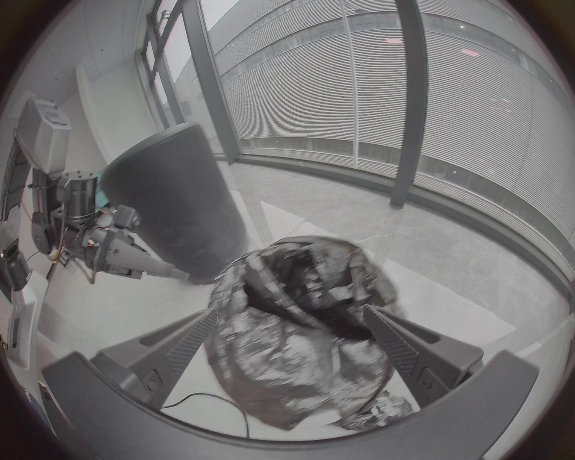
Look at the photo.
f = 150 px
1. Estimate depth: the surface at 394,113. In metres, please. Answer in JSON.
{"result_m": 0.471}
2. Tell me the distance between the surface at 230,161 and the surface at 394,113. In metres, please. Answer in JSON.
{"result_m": 1.394}
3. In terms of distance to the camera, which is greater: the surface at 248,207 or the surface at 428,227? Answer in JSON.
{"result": "surface at 248,207"}
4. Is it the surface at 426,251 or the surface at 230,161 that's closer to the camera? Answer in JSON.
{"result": "surface at 426,251"}
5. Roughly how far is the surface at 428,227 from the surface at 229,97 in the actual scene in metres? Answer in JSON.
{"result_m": 1.594}
